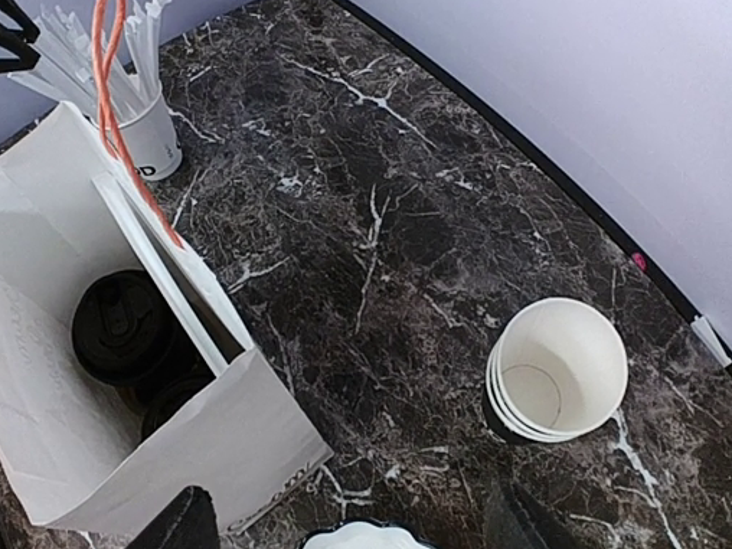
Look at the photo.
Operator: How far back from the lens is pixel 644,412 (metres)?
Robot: 0.399
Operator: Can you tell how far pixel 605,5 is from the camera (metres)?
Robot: 0.362
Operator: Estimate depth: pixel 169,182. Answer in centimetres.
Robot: 55.5
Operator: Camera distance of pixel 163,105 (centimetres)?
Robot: 48.8
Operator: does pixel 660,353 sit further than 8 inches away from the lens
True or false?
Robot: true
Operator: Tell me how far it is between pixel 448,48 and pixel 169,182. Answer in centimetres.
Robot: 39.6
